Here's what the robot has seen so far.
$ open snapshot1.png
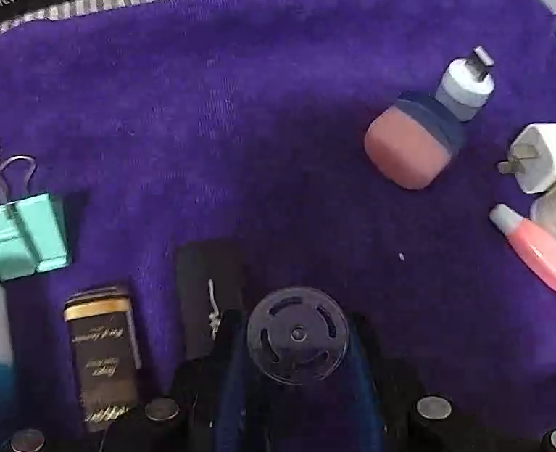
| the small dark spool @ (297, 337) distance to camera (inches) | 4.6 |
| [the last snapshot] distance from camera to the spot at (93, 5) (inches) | 8.3 |
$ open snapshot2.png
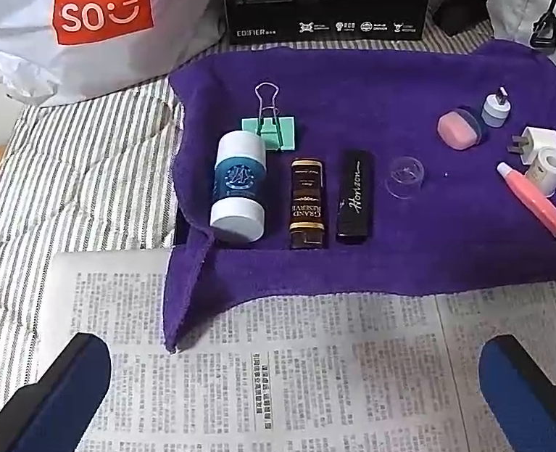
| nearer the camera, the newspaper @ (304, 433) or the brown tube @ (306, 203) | newspaper |
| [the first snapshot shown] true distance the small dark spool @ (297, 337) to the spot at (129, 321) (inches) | 2.2 |
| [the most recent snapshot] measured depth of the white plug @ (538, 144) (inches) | 12.3 |
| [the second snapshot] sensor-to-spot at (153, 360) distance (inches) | 10.4 |
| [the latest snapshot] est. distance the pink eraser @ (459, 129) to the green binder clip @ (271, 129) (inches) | 6.0 |
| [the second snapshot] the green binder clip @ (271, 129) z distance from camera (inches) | 13.5 |
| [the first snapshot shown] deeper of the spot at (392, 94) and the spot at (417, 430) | spot at (392, 94) |
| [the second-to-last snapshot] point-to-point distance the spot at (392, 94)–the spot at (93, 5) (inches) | 6.7 |
